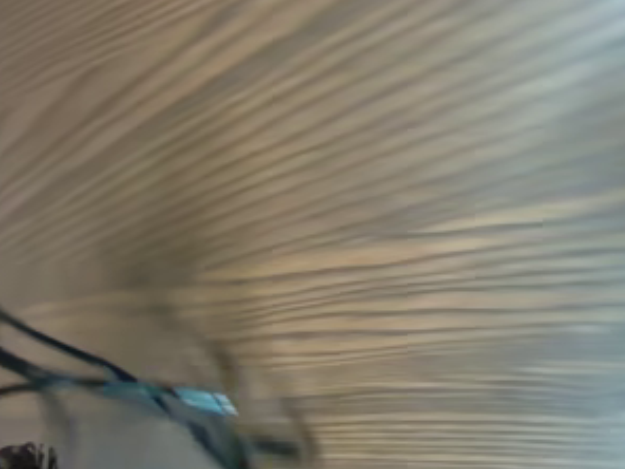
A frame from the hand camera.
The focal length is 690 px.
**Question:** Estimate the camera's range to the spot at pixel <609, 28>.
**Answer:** around 231 mm

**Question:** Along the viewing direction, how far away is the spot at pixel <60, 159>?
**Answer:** around 412 mm

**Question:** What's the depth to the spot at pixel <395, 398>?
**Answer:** around 325 mm

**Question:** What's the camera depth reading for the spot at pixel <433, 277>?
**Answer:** around 297 mm

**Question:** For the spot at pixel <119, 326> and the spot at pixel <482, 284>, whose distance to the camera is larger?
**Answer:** the spot at pixel <119, 326>

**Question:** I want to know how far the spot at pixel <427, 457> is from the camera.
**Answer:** around 324 mm

